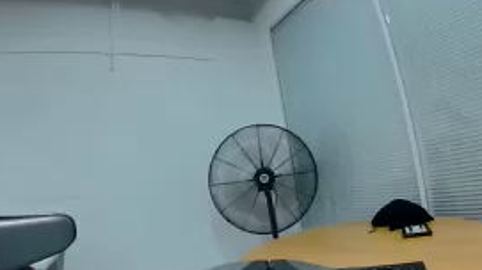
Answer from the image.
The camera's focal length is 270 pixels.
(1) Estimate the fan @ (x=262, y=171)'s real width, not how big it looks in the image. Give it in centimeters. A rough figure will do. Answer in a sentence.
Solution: The width of the fan @ (x=262, y=171) is 75 cm.
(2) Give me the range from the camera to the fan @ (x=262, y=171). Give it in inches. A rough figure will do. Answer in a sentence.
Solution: The camera is separated from the fan @ (x=262, y=171) by 73 in.
